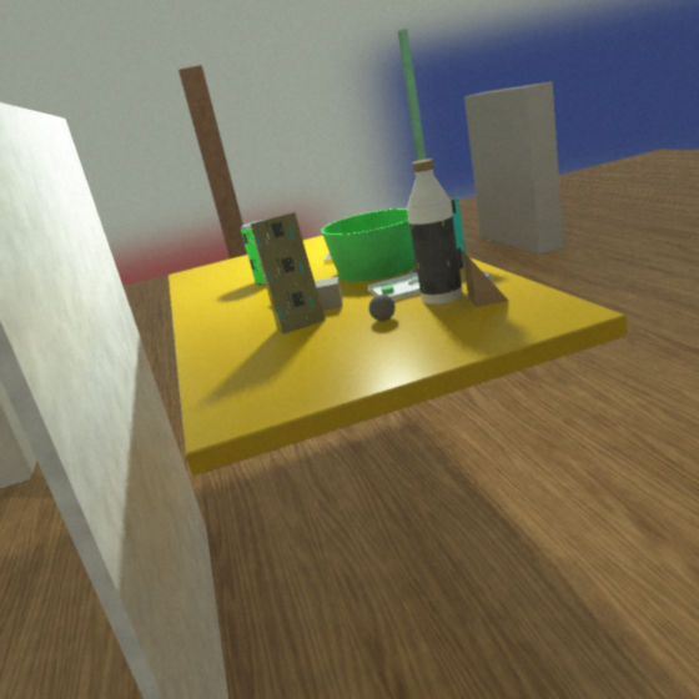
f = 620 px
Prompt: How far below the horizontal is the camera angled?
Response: about 22°

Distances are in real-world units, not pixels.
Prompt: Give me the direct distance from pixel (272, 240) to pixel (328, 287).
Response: about 13 cm

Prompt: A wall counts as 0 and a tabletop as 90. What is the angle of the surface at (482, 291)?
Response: about 0°

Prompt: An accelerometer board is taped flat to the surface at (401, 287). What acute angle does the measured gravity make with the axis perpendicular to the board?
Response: about 3°

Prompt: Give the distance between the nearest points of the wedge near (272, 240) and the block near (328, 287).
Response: about 2 cm

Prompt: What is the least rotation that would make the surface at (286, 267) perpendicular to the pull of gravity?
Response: about 79°

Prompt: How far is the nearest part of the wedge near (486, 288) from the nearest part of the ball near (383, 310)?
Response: about 11 cm

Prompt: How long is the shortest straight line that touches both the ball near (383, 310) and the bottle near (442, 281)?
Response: about 6 cm

